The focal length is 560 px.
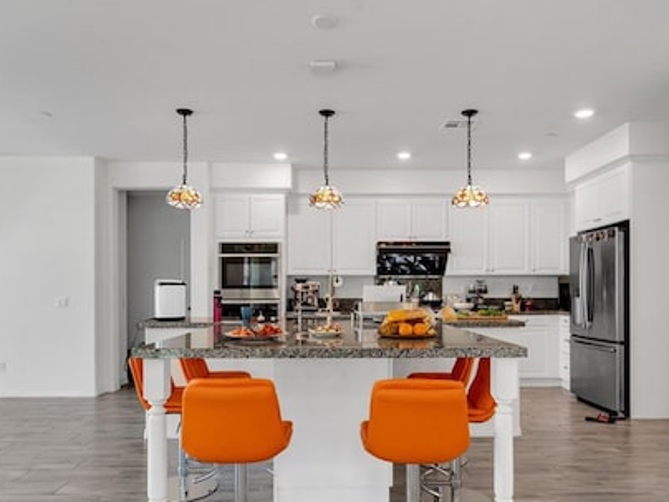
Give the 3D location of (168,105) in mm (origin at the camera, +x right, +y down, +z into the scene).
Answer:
(-1406, -1221, 4802)

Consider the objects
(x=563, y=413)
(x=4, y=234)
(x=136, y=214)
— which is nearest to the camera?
(x=563, y=413)

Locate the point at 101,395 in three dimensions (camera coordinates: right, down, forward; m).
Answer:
(-2.73, 1.69, 6.41)

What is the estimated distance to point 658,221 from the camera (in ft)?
17.7

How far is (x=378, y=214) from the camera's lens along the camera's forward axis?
738cm

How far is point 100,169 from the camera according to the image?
6709 mm

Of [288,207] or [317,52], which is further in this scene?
[288,207]

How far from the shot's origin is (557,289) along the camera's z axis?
25.0ft

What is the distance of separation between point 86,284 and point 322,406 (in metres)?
4.43

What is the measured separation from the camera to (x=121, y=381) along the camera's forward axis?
7006 mm

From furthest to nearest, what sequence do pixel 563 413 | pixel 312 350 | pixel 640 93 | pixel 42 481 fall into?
1. pixel 563 413
2. pixel 640 93
3. pixel 42 481
4. pixel 312 350

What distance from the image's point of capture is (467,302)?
24.2 ft

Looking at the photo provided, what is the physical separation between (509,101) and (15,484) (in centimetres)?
462

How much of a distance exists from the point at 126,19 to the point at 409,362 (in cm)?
302

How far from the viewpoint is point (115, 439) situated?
14.8 feet

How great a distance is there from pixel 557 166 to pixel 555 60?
3.63 m

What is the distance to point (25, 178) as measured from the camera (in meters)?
6.54

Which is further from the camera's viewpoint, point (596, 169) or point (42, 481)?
point (596, 169)

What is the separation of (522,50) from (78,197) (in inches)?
201

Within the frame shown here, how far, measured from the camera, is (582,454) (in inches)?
160

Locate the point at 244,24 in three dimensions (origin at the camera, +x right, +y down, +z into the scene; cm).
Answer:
(-53, -132, 336)

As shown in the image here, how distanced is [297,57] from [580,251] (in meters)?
3.93

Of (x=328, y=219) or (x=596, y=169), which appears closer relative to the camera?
(x=596, y=169)
